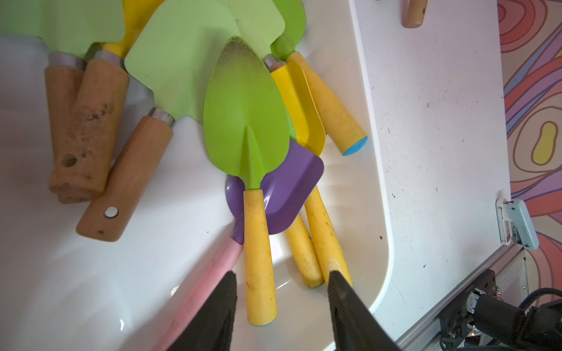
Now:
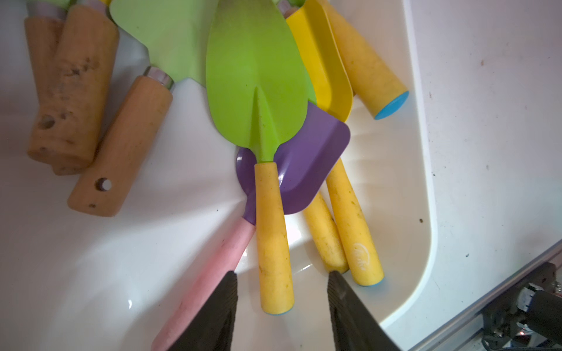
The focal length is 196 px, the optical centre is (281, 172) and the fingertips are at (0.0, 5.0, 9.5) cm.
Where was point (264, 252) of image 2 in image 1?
[251, 269]
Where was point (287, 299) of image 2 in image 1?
[271, 311]
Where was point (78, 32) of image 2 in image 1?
[98, 83]
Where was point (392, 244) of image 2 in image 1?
[359, 259]
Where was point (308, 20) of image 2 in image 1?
[289, 76]
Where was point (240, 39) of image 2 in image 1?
[233, 87]
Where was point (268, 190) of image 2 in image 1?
[255, 214]
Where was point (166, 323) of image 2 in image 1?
[157, 342]
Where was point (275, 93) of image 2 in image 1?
[262, 131]
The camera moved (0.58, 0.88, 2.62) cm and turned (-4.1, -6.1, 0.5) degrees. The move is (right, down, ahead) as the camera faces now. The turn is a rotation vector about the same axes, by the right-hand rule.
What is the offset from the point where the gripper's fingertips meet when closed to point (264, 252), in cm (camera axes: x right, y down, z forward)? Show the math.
Match in image 1: (251, 269)
Lens distortion: small
Without the rotation = (251, 269) rotated by (4.1, 6.1, -0.5) degrees = (273, 251)
Shift in x = 273 - 264 = 9 px, too small to triangulate
Depth by eye ≈ 13.1 cm
Right of the camera ≈ -1.1 cm
Down from the camera ≈ 5.0 cm
From the fingertips = (right, down, depth) - fingertips = (-1.1, 5.0, 13.1) - (0.0, 5.0, 9.5) = (-1.1, 0.0, 3.6) cm
Between the fingers? no
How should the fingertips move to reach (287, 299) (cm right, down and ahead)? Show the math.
Match in image 1: (271, 311)
Lens distortion: small
Without the rotation = (271, 311) rotated by (4.1, 6.1, -0.5) degrees = (293, 291)
Shift in y = 291 - 299 = -8 px, too small to triangulate
Depth by eye ≈ 12.9 cm
Right of the camera ≈ 0.4 cm
Down from the camera ≈ 7.8 cm
From the fingertips = (right, down, depth) - fingertips = (0.4, 7.8, 12.9) - (0.0, 5.0, 9.5) = (0.4, 2.8, 3.4) cm
Between the fingers? no
